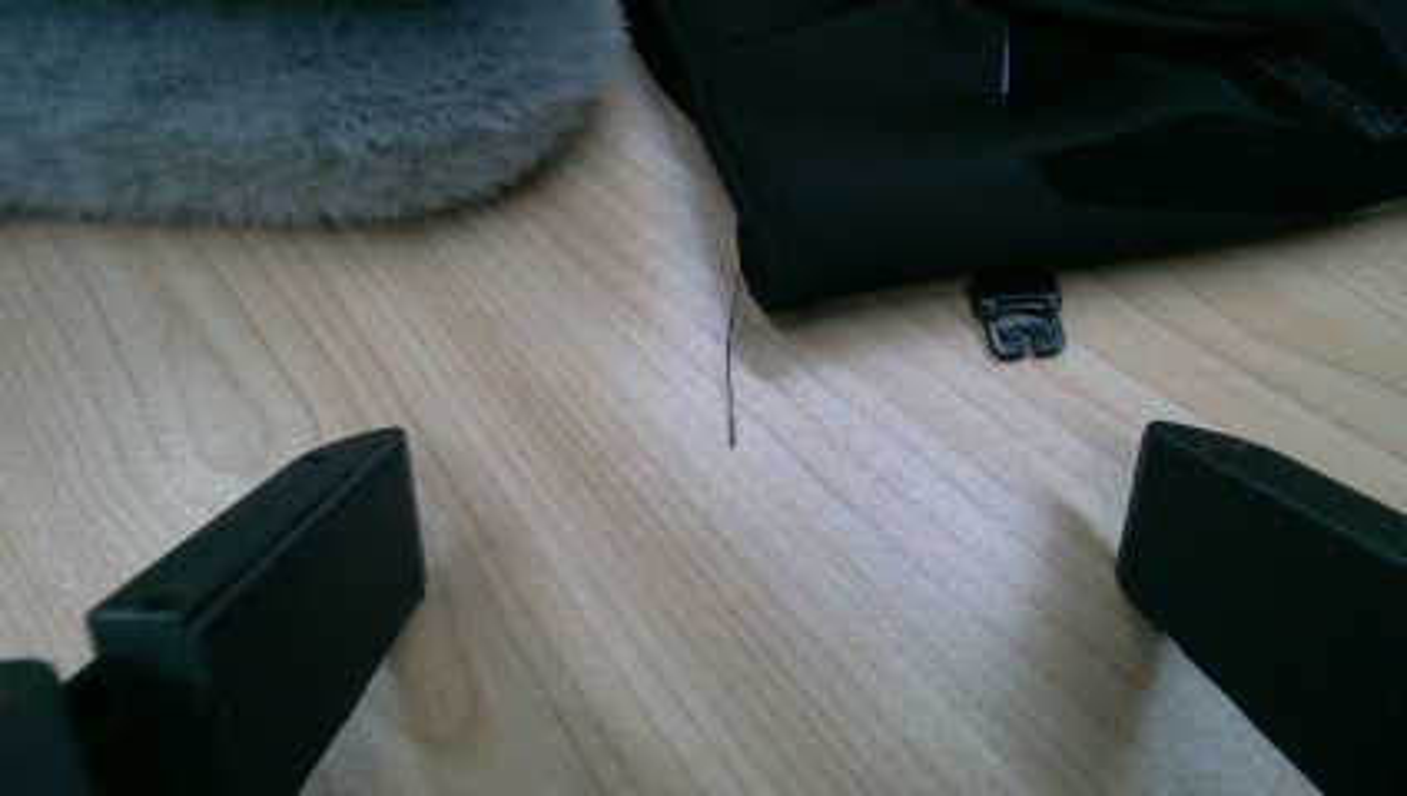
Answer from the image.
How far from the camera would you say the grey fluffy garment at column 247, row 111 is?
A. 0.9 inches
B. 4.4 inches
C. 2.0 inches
B. 4.4 inches
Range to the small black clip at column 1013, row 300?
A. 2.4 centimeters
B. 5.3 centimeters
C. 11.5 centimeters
C. 11.5 centimeters
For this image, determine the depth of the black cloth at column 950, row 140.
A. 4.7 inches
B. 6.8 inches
A. 4.7 inches
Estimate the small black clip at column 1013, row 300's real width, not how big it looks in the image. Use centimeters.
1.2 centimeters.
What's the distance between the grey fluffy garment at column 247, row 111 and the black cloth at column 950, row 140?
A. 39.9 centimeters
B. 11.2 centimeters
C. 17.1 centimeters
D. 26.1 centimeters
B. 11.2 centimeters
